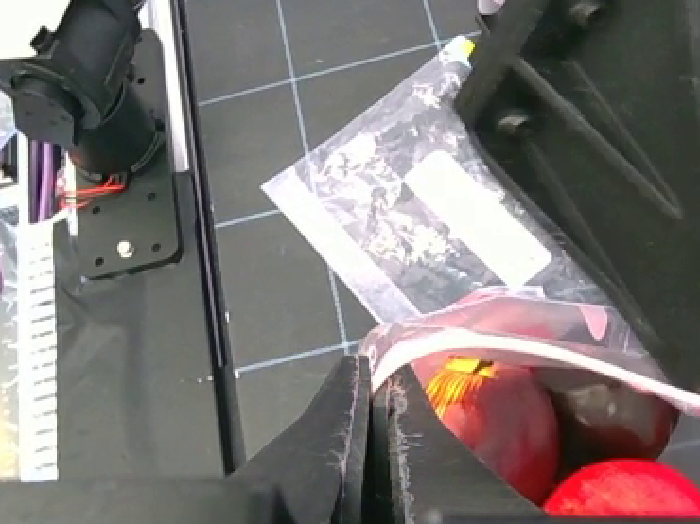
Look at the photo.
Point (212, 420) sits 45.0 cm from the camera.
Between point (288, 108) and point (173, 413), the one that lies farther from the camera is point (288, 108).
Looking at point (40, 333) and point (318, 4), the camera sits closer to point (40, 333).
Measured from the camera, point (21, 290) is 51.2 cm away.
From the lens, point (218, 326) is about 47.7 cm away.
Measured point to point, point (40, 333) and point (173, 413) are 11.3 cm apart.
